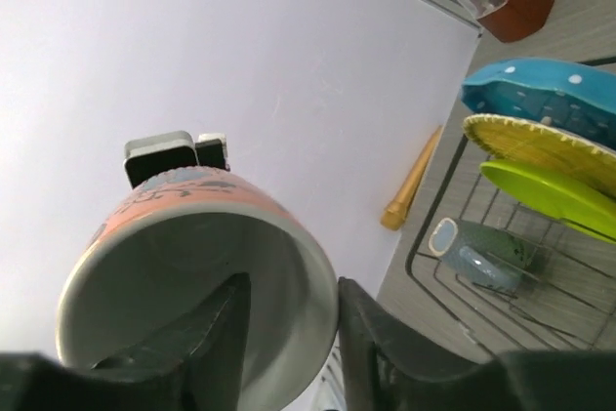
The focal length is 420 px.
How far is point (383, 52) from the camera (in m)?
0.81
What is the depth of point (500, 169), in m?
0.39
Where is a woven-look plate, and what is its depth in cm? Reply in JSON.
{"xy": [539, 145], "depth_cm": 34.4}
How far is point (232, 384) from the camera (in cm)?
11.2
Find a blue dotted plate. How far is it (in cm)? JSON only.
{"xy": [565, 95], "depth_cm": 28.5}
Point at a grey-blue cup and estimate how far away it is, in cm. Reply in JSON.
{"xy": [478, 249], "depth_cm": 44.3}
